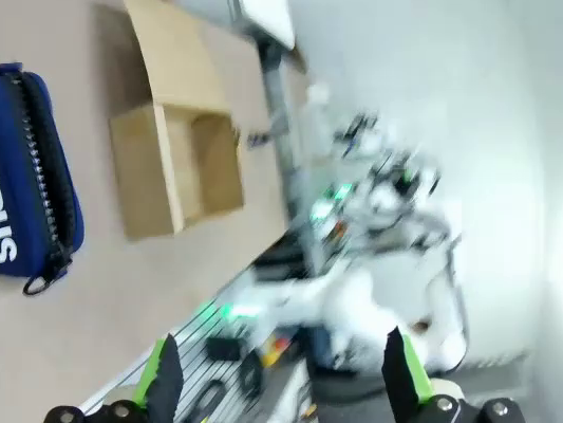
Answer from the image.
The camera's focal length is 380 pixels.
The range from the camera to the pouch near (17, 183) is 28 cm.
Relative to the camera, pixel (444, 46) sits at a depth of 301 cm.
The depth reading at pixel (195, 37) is 67 cm.
